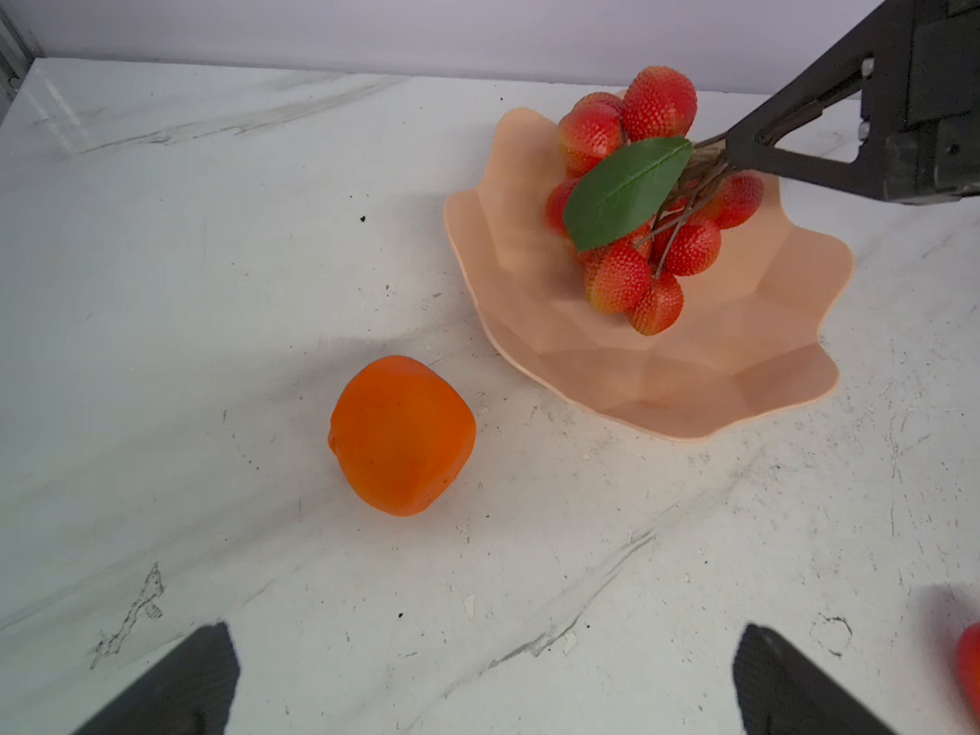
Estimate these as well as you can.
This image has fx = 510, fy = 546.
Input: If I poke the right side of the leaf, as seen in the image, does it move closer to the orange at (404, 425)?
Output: yes
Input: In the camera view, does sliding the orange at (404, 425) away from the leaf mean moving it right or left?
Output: left
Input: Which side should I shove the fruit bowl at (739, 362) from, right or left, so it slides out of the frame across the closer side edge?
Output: left
